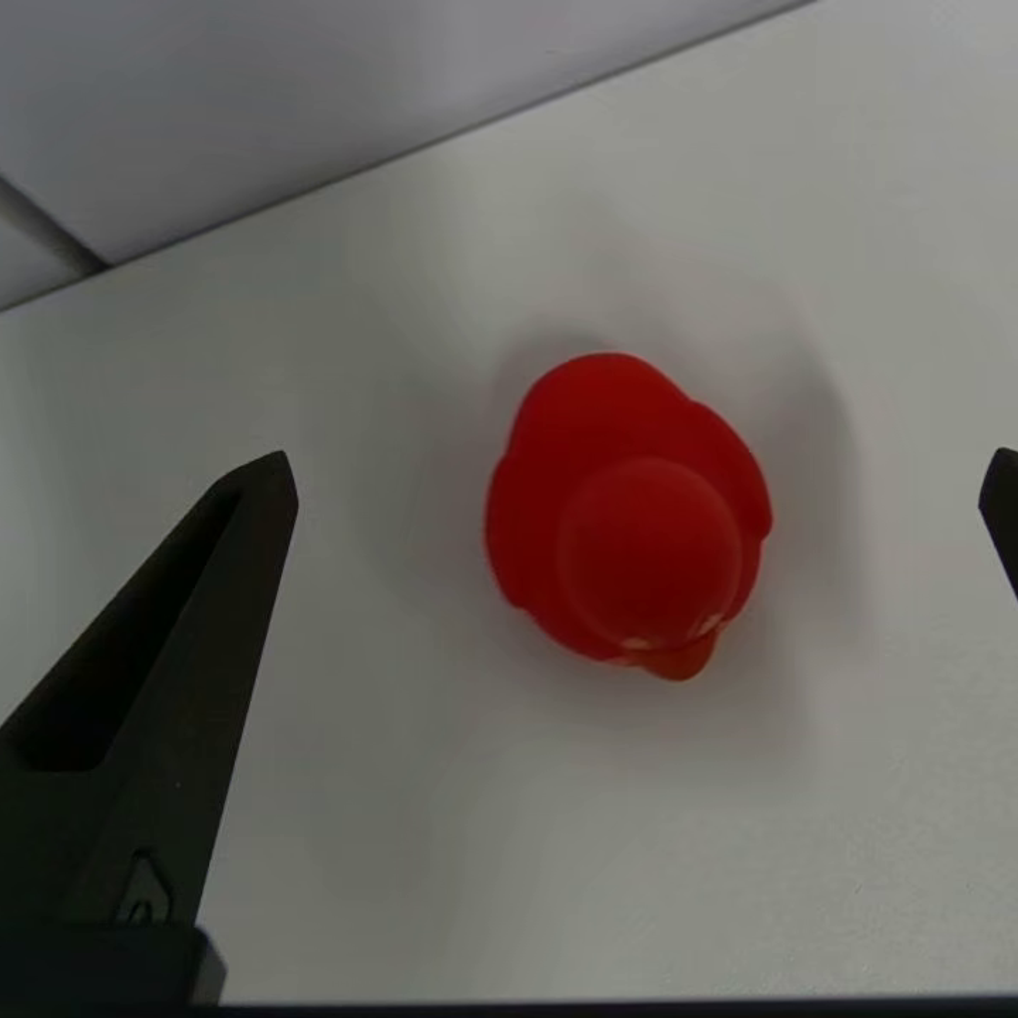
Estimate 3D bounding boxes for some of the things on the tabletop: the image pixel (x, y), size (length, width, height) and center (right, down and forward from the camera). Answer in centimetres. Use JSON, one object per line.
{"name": "red rubber duck", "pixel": [631, 522], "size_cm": [4.7, 4.6, 4.0], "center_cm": [1.9, 0.1, 15.3]}

